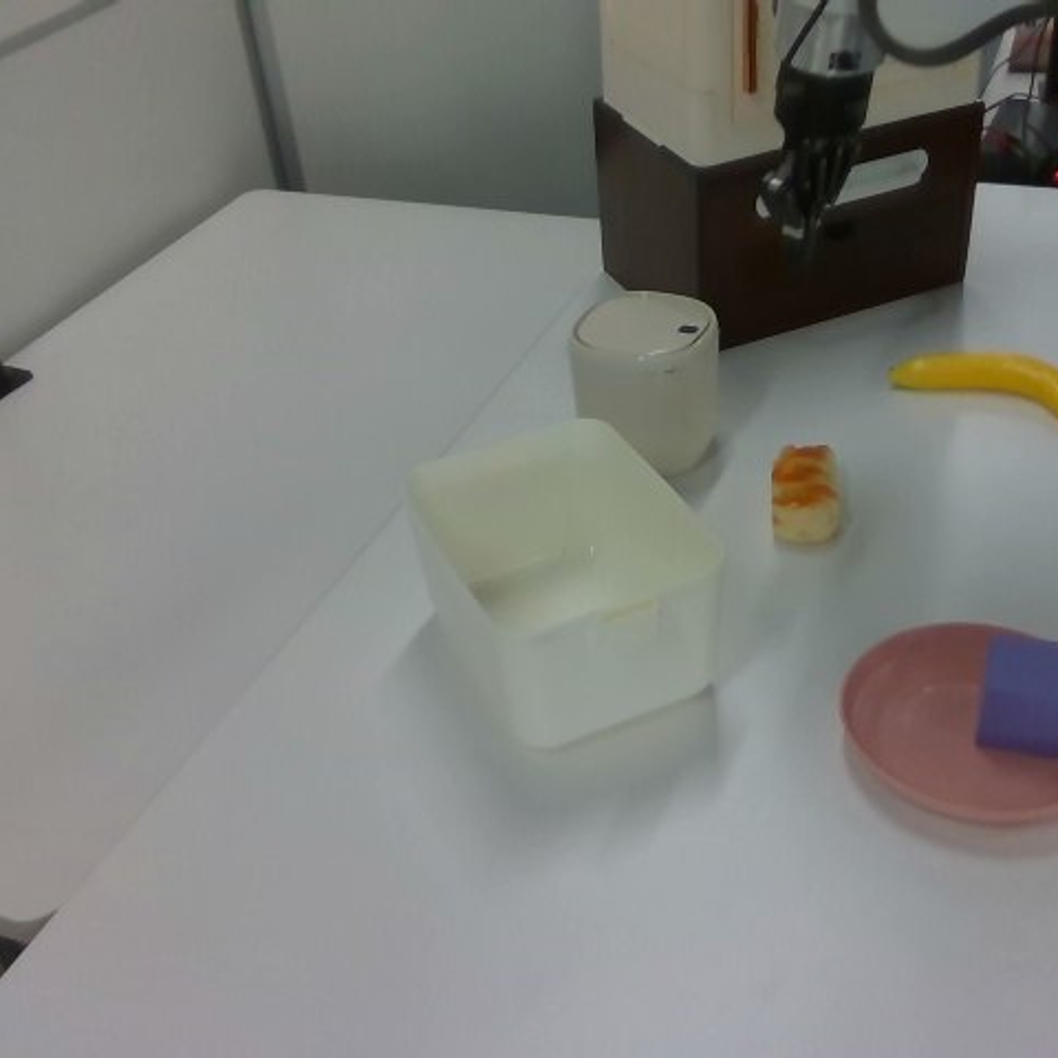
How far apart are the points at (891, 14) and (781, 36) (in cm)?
16.4
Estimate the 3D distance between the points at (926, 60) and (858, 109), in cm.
14.9
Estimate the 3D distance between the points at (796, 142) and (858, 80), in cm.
6.7
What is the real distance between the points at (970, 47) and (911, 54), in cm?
3.9
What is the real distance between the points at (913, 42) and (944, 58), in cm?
2.7
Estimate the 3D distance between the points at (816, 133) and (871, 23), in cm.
15.7
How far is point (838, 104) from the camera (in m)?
1.056
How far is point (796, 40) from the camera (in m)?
1.028
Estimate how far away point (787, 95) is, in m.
1.069
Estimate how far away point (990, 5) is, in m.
0.873
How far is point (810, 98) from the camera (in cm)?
105.6
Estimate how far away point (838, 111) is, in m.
1.060
